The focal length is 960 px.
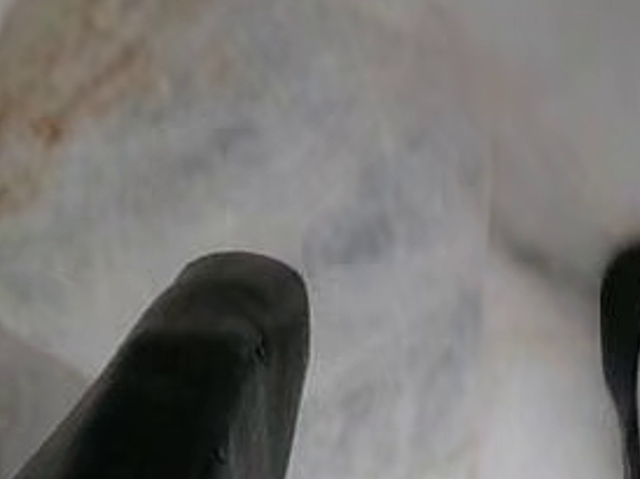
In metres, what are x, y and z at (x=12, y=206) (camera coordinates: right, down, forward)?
(-0.210, -0.022, 0.695)

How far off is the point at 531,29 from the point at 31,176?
0.36m

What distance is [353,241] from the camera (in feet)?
2.08

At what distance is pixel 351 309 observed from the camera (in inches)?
25.07

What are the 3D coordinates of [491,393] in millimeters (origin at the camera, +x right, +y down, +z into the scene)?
(114, 102, 616)

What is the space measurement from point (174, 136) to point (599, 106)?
0.28 meters

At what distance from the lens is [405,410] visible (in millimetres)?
632

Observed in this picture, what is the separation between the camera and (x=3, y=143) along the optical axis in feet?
2.28

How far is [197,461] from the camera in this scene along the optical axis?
0.217ft

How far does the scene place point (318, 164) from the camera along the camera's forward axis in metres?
0.64

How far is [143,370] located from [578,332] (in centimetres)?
55.7

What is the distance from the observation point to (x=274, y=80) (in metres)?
0.64

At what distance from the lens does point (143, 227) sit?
671mm

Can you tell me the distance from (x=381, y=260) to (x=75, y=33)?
26.1 centimetres

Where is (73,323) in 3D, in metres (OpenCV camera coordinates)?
(-0.168, 0.059, 0.688)

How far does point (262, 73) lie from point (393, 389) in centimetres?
22.8

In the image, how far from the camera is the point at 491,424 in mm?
617

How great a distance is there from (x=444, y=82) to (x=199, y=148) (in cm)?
17.2
